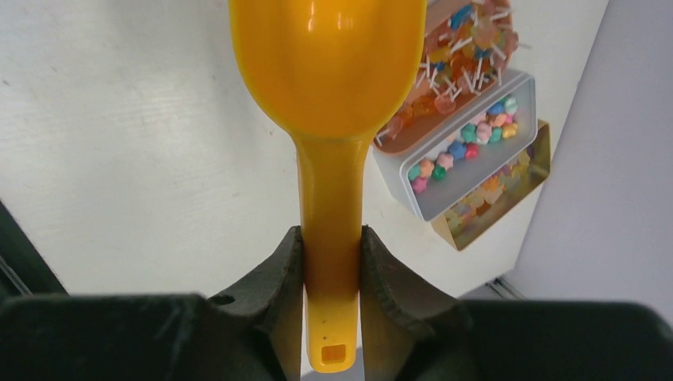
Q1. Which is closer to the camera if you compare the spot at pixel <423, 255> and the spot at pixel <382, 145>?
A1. spot at pixel <382, 145>

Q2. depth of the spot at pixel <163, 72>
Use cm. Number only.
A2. 26.7

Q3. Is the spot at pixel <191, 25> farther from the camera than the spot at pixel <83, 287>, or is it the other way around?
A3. spot at pixel <83, 287>

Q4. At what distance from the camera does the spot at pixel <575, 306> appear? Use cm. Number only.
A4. 3.3

